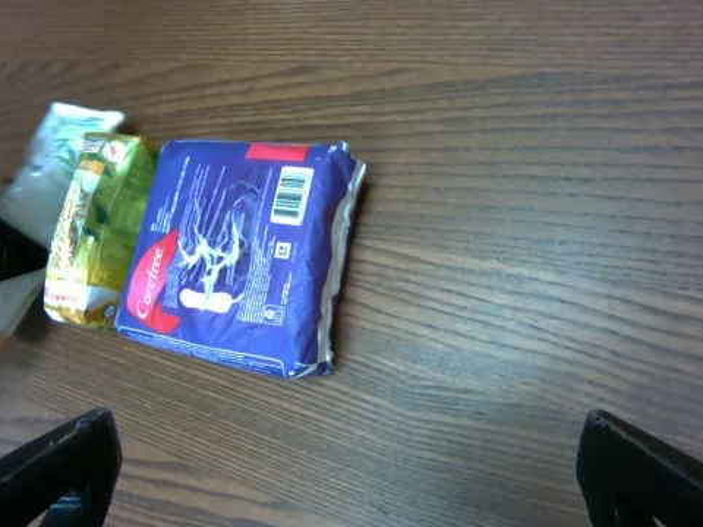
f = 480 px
**Question:** depth from camera for pixel 305,169
Give it in cm. Leave out the unit.
**Answer:** 25.9

**Question:** depth from camera for pixel 283,271
Give it in cm. Leave out the unit.
**Answer:** 25.0

**Question:** depth from camera for pixel 236,195
Give it in cm. Leave out the unit.
**Answer:** 26.5

